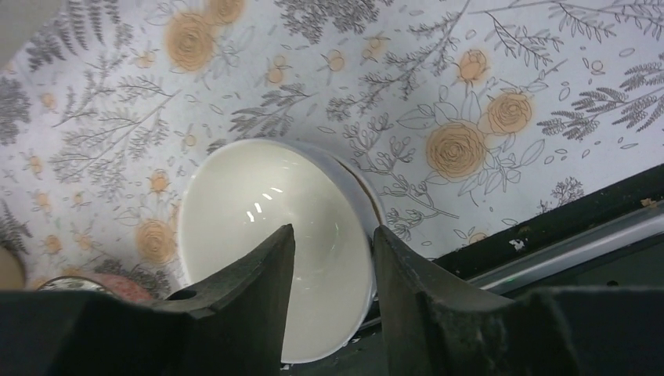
Still short of the white bowl at pixel (266, 184) after the jaws advance 6.6cm straight ahead?
A: Yes
B: No
B
Left or right of the claw is the white bowl at pixel (266, 184)?
A: right
B: left
B
